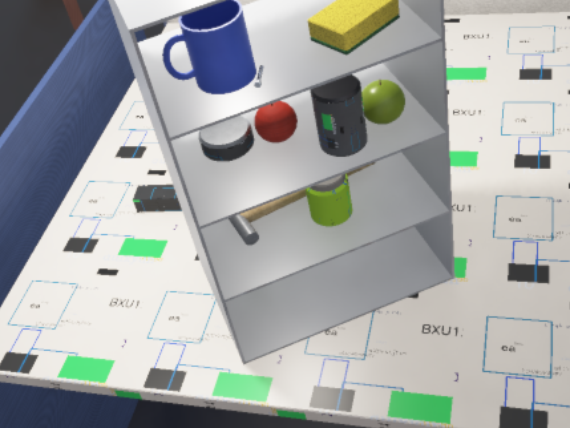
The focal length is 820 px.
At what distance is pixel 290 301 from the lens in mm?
1505

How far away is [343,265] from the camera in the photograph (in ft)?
5.07

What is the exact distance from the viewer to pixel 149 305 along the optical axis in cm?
156.2

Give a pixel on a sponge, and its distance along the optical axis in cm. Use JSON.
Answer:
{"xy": [354, 19], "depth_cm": 114.4}

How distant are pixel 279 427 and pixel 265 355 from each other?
3.108 feet

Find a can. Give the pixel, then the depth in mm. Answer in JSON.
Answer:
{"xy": [340, 116], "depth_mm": 1193}

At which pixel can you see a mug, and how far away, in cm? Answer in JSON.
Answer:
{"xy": [215, 48], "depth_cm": 107.9}

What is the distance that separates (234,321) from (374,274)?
0.27 meters

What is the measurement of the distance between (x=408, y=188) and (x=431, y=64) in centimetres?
27.6

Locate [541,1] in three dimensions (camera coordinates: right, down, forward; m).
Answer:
(0.625, -0.517, 2.017)

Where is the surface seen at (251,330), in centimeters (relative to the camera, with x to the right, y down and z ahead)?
(-5.9, 20.8, 147.1)

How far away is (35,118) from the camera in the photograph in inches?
73.52

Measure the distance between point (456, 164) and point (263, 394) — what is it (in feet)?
2.12

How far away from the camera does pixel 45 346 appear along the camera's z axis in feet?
5.02

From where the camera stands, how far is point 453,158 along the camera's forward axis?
1.71 metres

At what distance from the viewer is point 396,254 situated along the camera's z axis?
1543mm

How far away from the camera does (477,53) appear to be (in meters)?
1.96
